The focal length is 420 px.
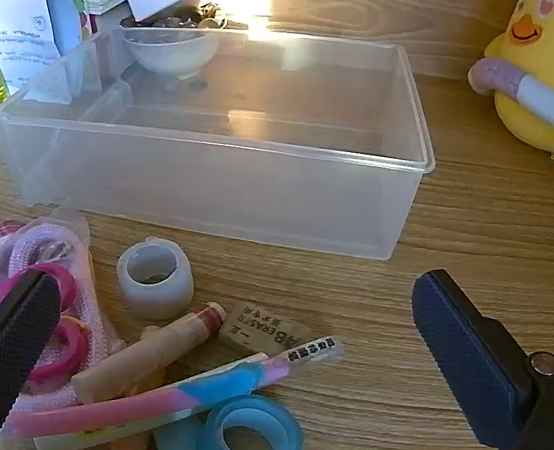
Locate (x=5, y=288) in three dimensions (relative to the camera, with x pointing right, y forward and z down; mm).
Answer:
(-130, 171, 36)

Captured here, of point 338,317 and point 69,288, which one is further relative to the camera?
point 338,317

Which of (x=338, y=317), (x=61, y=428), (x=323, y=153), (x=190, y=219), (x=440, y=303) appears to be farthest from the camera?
(x=190, y=219)

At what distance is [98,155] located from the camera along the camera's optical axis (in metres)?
0.22

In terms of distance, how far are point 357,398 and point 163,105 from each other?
0.29 meters

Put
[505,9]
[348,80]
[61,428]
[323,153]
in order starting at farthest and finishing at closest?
[505,9], [348,80], [323,153], [61,428]

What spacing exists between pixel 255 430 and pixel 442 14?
407 mm

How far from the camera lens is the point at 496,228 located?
25.9cm

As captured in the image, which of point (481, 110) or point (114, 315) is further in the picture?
point (481, 110)

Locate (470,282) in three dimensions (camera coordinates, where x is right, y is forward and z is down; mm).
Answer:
(115, 229, 37)

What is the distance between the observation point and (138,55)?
13.31 inches

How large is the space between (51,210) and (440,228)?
26.3 centimetres

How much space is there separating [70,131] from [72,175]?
38mm

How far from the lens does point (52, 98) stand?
10.21 inches

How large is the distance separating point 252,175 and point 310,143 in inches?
4.92

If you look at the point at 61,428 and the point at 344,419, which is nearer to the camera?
the point at 61,428

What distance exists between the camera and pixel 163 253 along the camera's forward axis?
21.4 centimetres

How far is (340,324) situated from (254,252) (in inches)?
2.68

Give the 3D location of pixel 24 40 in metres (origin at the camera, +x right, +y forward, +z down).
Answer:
(-0.244, 0.321, -0.172)

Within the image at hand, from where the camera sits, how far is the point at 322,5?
0.39 metres

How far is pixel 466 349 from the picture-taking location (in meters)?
0.08

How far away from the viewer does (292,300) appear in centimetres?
22.2

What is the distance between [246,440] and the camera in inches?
6.54
